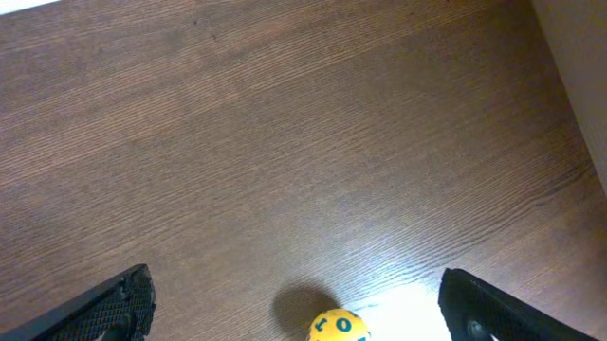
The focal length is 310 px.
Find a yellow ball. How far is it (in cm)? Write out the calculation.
Position in the image: (338, 326)
Edge pixels: (312, 324), (364, 324)
Span in pixels = 364 - 312 = 52 px
Physical span ≈ 4.9 cm
Depth = focal length × physical span / span in pixels = 310 × 4.9 / 52 = 29.2 cm
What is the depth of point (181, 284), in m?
0.304
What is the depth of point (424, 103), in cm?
38.1
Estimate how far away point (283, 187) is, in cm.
33.4
